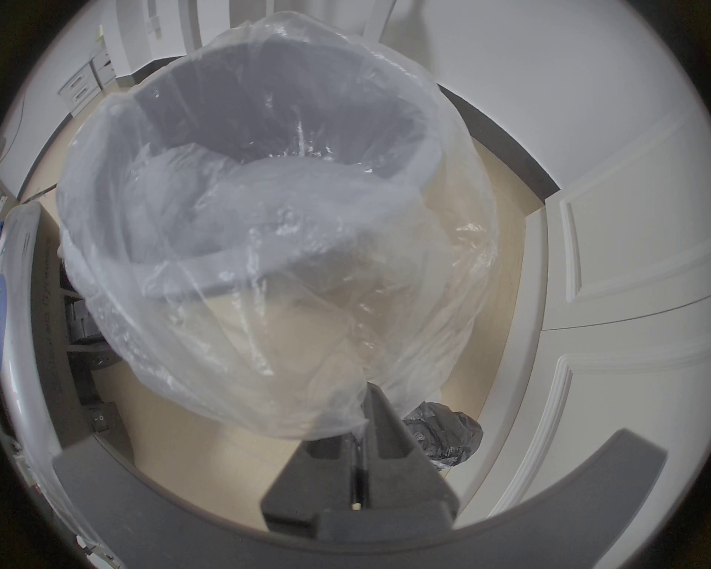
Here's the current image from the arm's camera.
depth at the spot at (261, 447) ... 21 centimeters
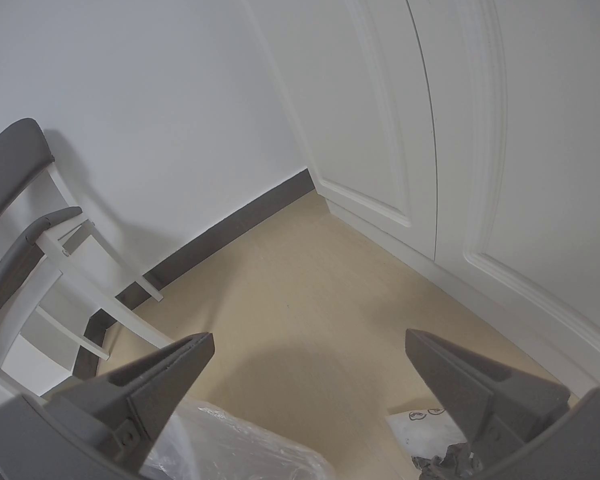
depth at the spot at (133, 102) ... 44 centimeters
